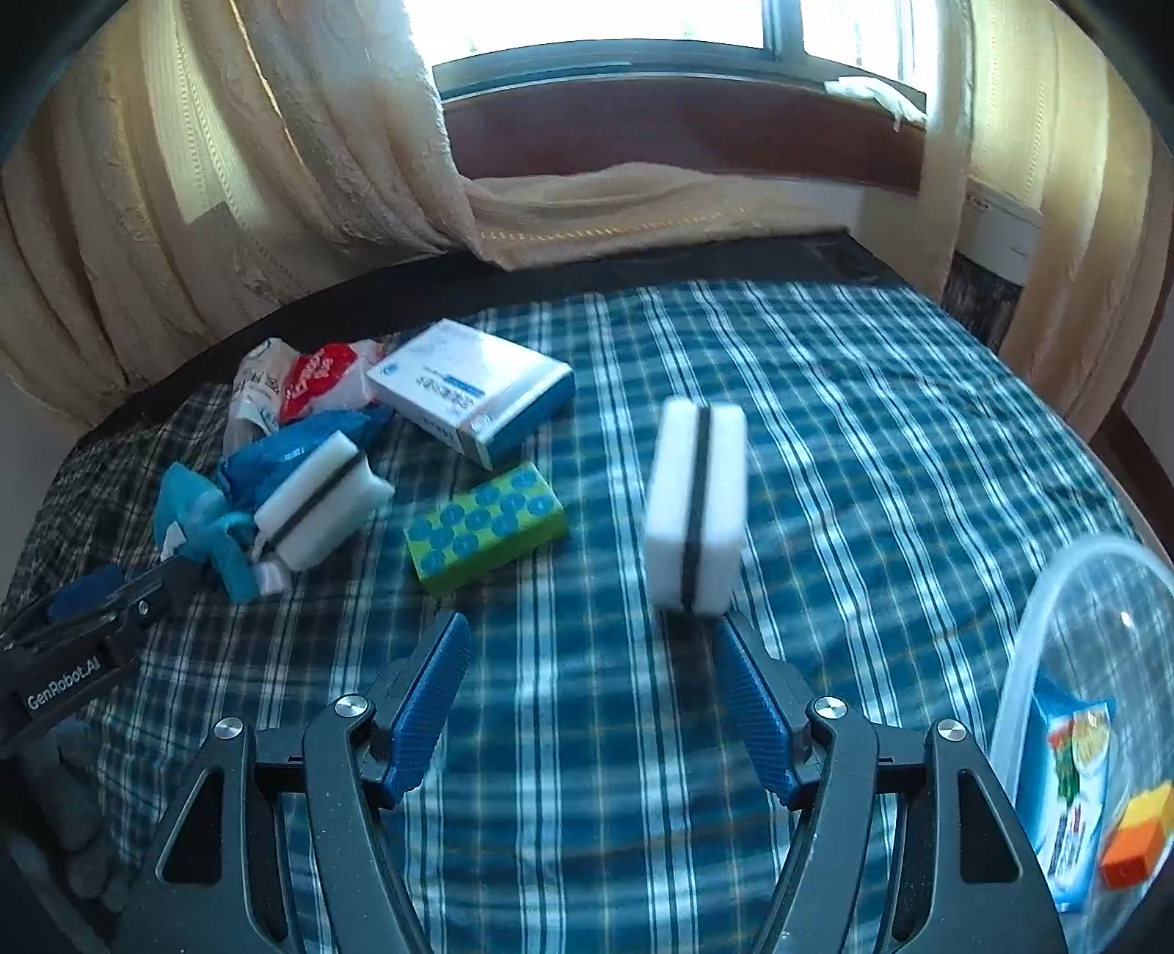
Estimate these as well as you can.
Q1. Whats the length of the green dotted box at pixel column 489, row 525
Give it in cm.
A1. 6.0 cm

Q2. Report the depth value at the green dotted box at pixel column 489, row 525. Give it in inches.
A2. 6.4 in

